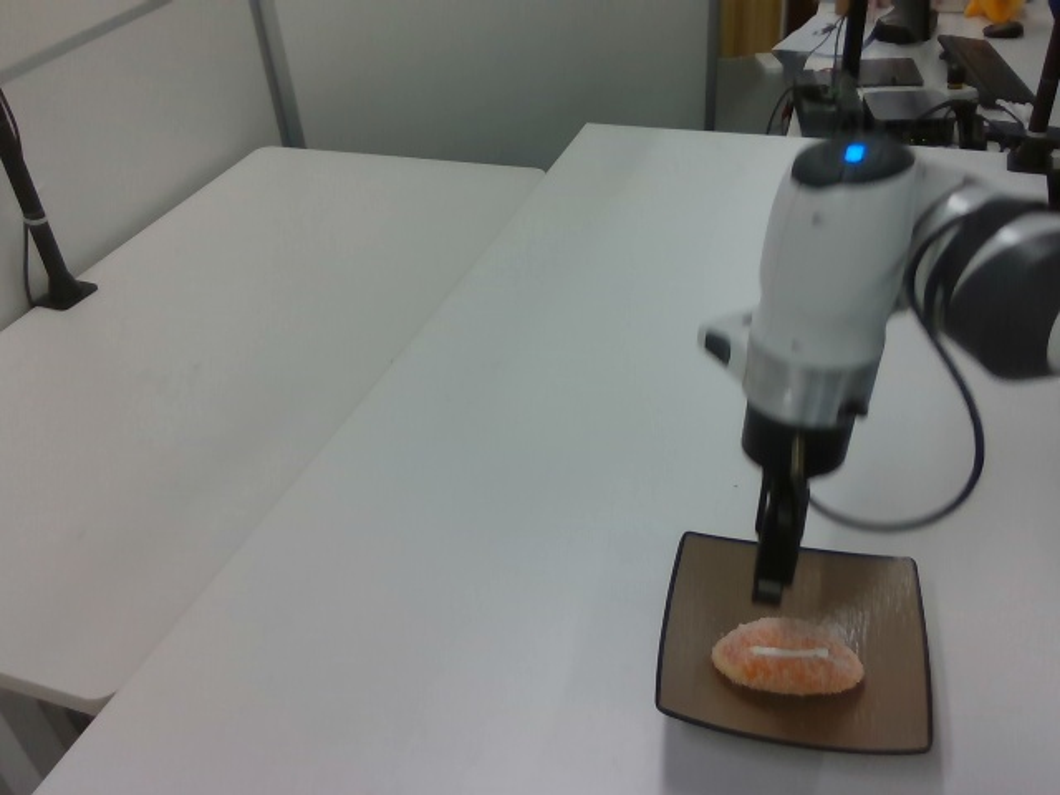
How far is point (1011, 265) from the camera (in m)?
0.579
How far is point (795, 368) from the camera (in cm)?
64.8
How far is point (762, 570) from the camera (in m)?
0.715
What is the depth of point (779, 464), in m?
0.704
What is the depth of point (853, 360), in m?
0.642
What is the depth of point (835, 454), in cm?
70.1
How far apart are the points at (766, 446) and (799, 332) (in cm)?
10.0
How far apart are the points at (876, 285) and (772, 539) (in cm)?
19.4
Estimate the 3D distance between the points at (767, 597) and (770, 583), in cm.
3.6
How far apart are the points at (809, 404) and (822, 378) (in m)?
0.023
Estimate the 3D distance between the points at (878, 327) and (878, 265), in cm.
5.5
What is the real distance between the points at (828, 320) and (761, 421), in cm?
10.2
